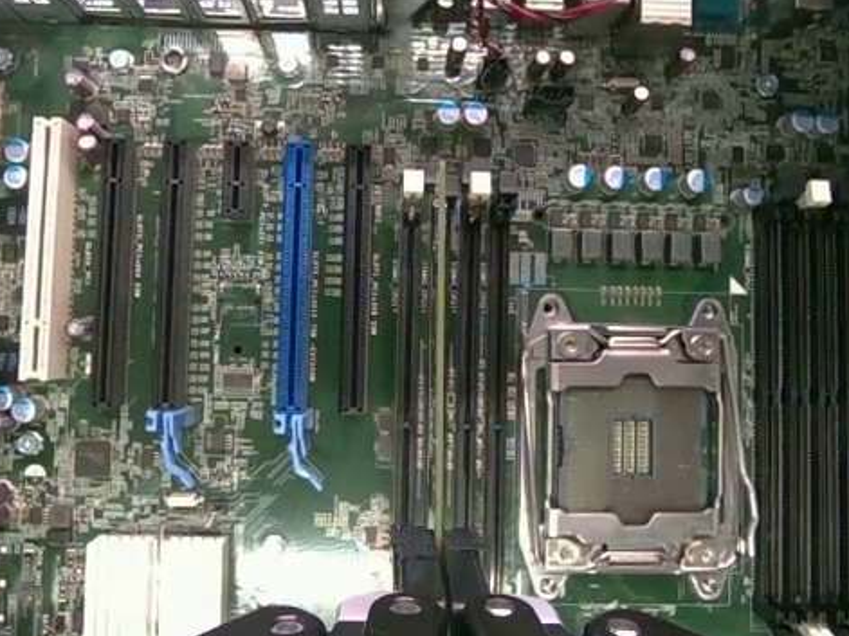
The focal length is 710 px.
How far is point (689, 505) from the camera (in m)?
0.241
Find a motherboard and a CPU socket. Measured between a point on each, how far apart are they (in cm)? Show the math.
Motherboard: pixel (314, 294), depth ~ 24.4 cm
CPU socket: pixel (633, 467), depth ~ 24.1 cm
Offset in the image plane ~ 12.4 cm
Depth offset = 24.4 - 24.1 = 0.3 cm
Distance = sqrt(offset in the image plane**2 + depth offset**2) = sqrt(12.4**2 + 0.3**2) = 12.4 cm
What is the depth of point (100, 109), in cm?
24.5
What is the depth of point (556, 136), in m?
0.250
